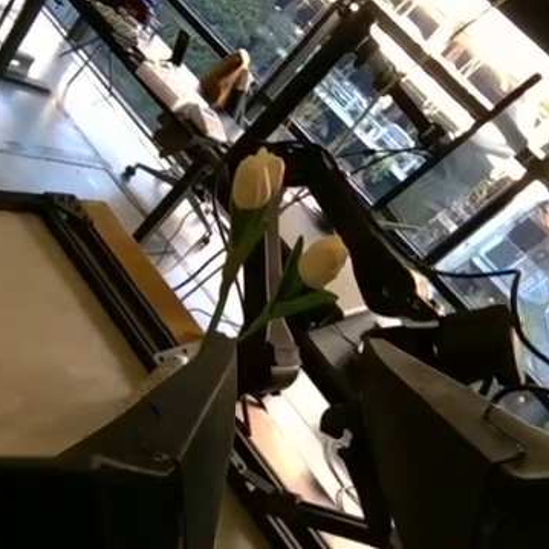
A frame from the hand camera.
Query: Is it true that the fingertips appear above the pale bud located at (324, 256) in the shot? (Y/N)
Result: N.
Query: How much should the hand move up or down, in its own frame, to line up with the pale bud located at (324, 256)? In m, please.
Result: Go 0.060 m down.
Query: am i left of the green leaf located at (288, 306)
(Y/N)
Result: Y
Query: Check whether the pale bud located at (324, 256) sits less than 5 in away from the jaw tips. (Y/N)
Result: N
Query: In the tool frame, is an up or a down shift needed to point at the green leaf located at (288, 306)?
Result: The gripper should go down.
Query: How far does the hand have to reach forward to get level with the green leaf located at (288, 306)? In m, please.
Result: Looks like 0.290 m.
